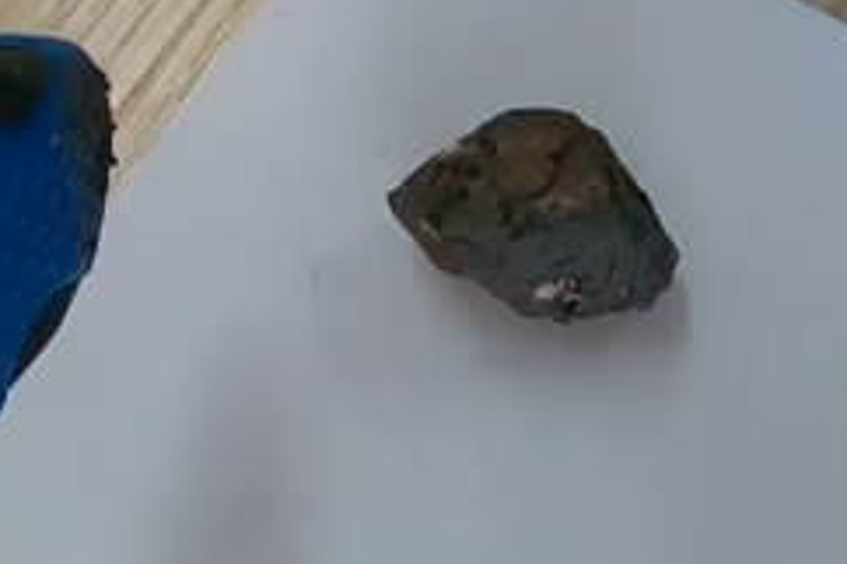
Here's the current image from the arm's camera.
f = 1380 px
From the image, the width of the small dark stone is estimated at 18 mm.
